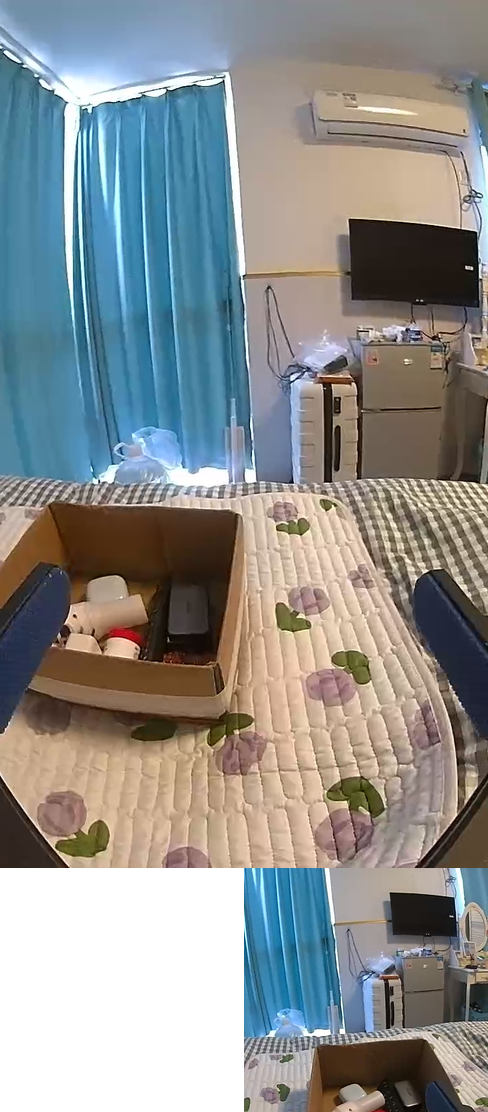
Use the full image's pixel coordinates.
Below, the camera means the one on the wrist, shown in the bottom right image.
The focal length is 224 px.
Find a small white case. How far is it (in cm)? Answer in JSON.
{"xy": [352, 1092], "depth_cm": 41.3}
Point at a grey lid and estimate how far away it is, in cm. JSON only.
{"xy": [409, 1093], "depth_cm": 37.9}
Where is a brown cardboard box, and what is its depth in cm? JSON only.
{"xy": [372, 1064], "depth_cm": 43.5}
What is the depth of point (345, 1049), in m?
0.417
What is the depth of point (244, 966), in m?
2.099
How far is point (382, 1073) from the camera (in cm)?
44.6
